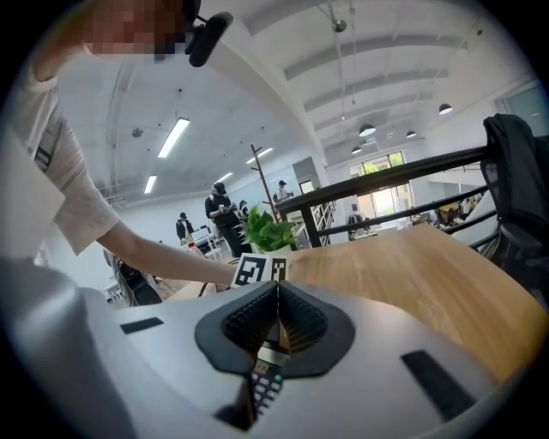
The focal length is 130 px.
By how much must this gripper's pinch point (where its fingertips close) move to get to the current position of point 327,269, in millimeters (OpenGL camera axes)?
(162, -118, -277)

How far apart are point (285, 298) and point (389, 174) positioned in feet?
2.04

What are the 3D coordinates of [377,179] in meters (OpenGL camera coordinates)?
(0.422, 0.156, -0.464)

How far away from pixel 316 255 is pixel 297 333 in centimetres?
44.4

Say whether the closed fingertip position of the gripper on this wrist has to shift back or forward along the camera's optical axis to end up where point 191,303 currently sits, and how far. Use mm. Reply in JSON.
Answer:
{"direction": "back", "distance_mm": 44}

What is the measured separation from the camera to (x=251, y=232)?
1.459 feet

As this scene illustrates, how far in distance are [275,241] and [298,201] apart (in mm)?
272

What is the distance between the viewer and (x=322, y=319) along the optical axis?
5.7cm

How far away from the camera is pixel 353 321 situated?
4.8 centimetres

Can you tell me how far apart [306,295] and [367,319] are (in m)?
0.04

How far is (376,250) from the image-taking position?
1.219 ft

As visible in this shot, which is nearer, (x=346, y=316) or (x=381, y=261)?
(x=346, y=316)

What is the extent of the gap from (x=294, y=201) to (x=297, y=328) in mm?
582

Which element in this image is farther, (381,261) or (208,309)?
(381,261)

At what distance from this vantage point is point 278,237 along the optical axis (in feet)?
1.45

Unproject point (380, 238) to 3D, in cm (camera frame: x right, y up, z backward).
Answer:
(39.3, -8.7, -42.4)

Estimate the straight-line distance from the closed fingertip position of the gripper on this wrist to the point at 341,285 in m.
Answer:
0.29

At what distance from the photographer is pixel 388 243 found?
0.38 m

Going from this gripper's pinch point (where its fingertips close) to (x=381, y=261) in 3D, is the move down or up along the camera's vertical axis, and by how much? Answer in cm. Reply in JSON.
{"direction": "down", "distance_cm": 8.0}

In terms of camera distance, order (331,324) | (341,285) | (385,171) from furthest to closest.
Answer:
(385,171)
(341,285)
(331,324)

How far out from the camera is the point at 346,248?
1.512 feet

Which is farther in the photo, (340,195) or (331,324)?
(340,195)

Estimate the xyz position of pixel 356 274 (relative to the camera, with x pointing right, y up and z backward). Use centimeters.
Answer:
(21.7, -16.3, -31.3)

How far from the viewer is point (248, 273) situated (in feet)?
0.67

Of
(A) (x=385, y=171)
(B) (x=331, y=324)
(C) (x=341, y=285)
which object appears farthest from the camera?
(A) (x=385, y=171)

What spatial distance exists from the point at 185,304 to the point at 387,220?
68.7 centimetres

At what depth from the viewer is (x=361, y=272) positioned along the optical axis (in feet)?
1.03
